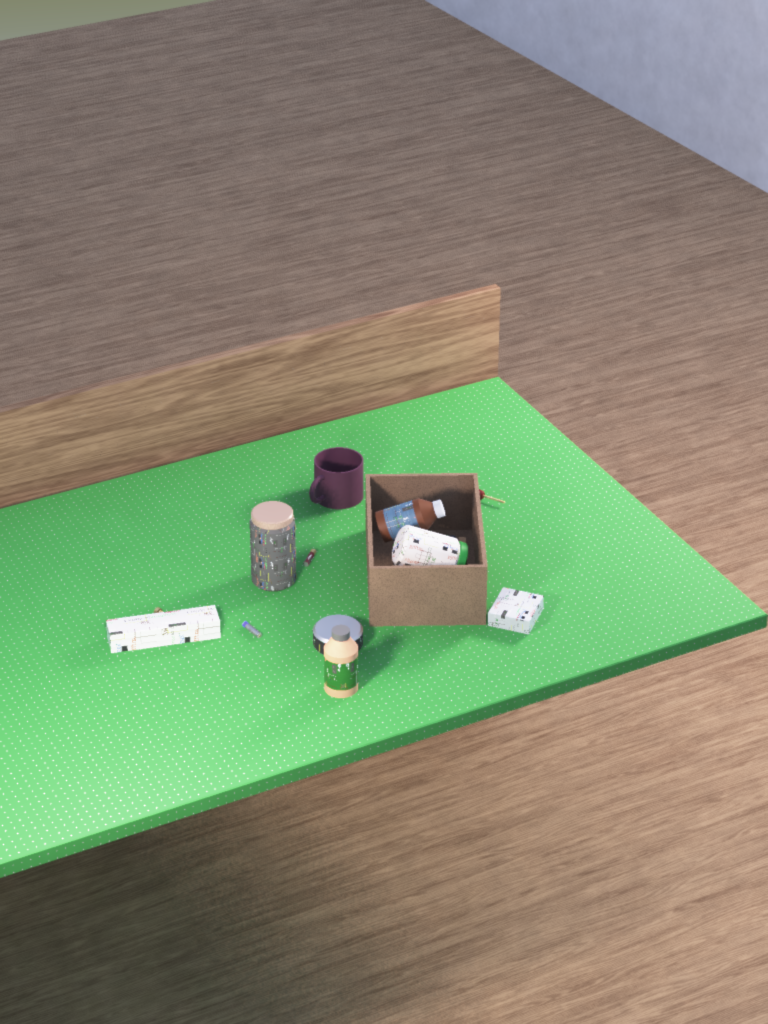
1. Is the gap between the camera and the bottle at [409, 516] smaller than 2 meters?
1) Yes 2) No
2
2. From where this photo was taken, how far away is the mug at [338, 478]?
1) 7.15 meters 2) 17.96 meters 3) 11.33 meters 4) 4.52 meters
4
3. How far away does the box at [515, 610] sit from the point where this was shot?
1) 2.09 meters 2) 8.56 meters 3) 4.23 meters
3
4. How far is the point at [317, 965] from me, looking through this camera?
1) 2.66 meters 2) 4.69 meters
2
5. How far away does the point at [654, 387] sit from the point where this was shot?
1) 3.71 meters 2) 6.53 meters
2
6. Checking: how far is the mug at [338, 478] from the point at [406, 492]?
1) 0.15 meters 2) 0.32 meters 3) 0.68 meters
1
7. How far from the camera would you say the point at [406, 492] is?
1) 4.44 meters 2) 9.04 meters 3) 3.11 meters 4) 6.34 meters
1
8. Give me the range from the camera to the point at [755, 512].
1) 11.96 meters 2) 3.03 meters 3) 23.76 meters 4) 6.02 meters
4
